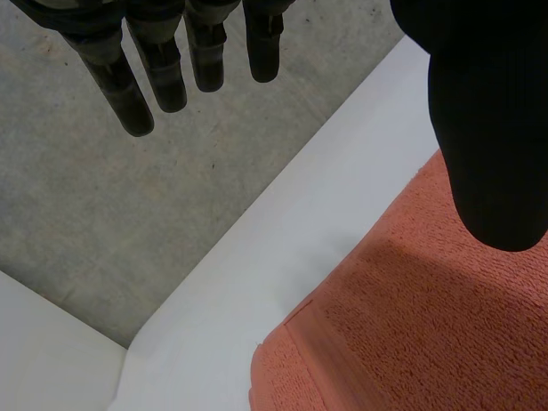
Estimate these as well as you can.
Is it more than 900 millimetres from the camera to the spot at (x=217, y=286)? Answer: no
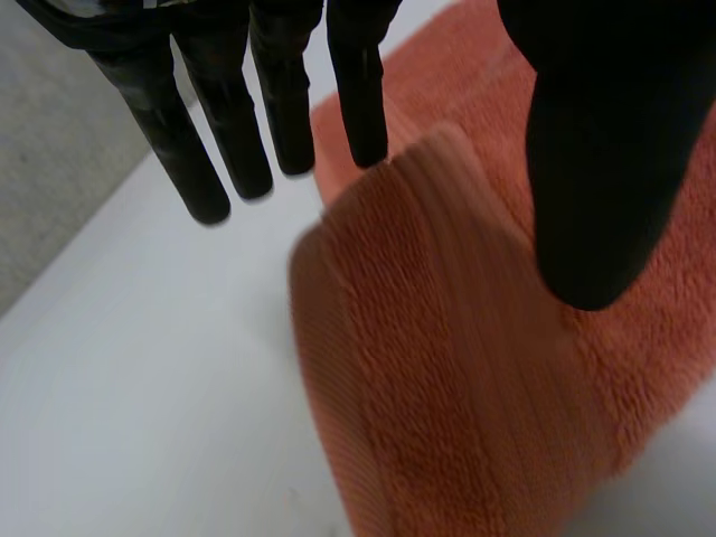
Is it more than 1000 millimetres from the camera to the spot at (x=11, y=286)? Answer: no
